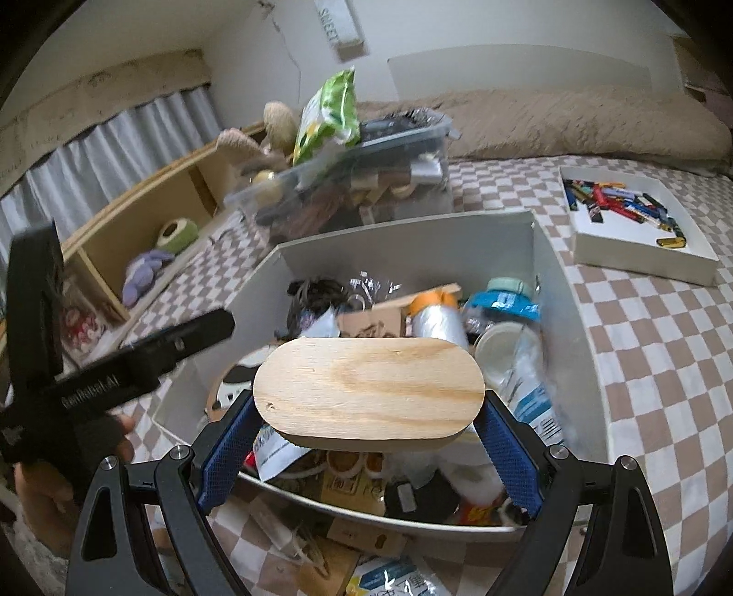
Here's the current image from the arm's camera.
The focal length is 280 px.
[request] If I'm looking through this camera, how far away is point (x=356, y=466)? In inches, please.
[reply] approx. 7.4 inches
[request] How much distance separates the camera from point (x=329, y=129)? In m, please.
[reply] approx. 0.296 meters
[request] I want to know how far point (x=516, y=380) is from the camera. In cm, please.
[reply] approx. 14.4 centimeters
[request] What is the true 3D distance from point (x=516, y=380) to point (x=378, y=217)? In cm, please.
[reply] approx. 34.6 centimeters
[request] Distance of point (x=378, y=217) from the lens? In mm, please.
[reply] approx. 424 millimeters
